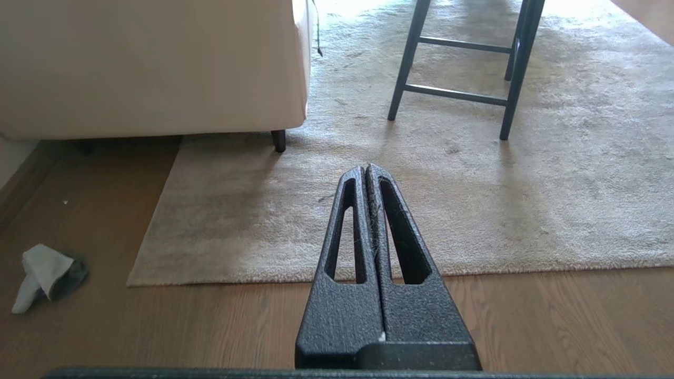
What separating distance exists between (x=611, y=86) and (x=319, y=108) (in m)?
1.100

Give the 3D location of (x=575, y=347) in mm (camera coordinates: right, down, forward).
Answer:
(494, 319, 695)

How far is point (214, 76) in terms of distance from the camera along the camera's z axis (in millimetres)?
806

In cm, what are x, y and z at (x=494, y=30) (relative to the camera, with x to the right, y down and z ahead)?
(73.4, -76.1, 156.1)

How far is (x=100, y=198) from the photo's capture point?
0.990m

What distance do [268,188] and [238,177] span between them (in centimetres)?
10.9

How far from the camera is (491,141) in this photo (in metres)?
1.083

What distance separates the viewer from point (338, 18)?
65.72 inches

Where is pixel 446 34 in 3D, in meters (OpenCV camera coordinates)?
(0.504, -0.732, 1.546)

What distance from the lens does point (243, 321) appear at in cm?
75.3

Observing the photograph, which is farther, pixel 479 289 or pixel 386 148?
pixel 386 148

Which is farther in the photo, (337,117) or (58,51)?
(337,117)

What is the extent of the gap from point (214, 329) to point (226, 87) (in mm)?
568

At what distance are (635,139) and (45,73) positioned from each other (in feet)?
5.481

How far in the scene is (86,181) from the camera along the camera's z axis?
1033 millimetres

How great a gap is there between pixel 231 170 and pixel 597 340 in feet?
3.301

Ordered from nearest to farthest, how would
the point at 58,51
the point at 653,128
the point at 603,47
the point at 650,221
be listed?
the point at 58,51
the point at 650,221
the point at 653,128
the point at 603,47

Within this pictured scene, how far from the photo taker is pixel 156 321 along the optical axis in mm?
758

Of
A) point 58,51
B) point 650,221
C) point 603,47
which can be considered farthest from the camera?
point 603,47

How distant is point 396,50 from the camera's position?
1453 millimetres

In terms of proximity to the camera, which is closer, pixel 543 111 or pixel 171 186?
pixel 171 186

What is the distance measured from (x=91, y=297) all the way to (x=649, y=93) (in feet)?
6.158

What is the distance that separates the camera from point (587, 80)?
4.204 feet
